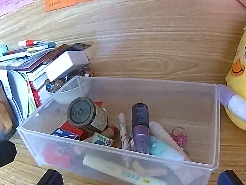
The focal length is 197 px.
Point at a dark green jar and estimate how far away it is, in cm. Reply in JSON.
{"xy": [85, 115], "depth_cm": 23.8}
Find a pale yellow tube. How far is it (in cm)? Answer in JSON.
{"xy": [127, 174], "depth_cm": 21.3}
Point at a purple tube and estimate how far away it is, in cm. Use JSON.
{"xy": [139, 127], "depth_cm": 27.0}
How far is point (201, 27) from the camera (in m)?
0.326
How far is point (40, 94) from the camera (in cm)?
38.8
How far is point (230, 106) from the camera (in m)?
0.238
